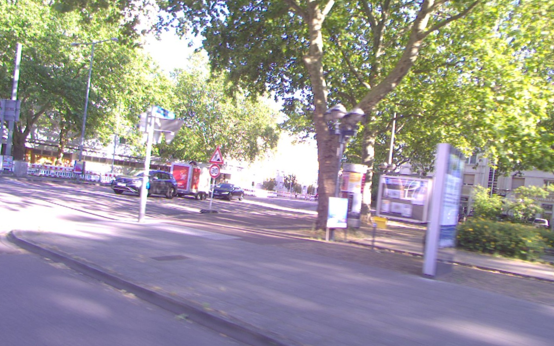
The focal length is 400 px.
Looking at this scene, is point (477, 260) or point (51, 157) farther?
point (51, 157)

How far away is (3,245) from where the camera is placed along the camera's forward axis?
289 inches

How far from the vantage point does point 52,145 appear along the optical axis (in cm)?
5762

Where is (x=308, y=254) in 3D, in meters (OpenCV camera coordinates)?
(0.68, 1.67, 8.47)

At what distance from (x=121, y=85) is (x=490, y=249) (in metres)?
37.4

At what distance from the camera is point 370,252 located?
10070 millimetres

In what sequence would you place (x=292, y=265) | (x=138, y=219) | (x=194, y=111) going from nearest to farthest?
(x=292, y=265), (x=138, y=219), (x=194, y=111)

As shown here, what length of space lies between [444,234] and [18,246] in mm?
7603

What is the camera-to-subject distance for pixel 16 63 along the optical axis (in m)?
31.2

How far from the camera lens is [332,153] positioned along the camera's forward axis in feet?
46.9

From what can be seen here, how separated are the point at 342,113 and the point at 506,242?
617cm

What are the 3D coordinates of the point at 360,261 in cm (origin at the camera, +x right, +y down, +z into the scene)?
(173, 177, 815)

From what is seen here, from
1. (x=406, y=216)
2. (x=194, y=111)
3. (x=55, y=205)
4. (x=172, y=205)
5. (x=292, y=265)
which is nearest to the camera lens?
(x=292, y=265)

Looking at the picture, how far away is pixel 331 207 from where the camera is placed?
11767 millimetres

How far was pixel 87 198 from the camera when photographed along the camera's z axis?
1835cm

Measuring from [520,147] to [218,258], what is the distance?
619 inches

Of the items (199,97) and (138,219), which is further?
(199,97)

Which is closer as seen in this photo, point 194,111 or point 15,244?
point 15,244

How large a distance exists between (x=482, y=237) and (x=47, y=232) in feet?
37.2

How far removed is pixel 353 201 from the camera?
17.6 meters

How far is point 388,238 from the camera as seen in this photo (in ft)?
48.2

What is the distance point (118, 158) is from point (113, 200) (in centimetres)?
4593

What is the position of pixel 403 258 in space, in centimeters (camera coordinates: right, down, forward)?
(312, 201, 953)
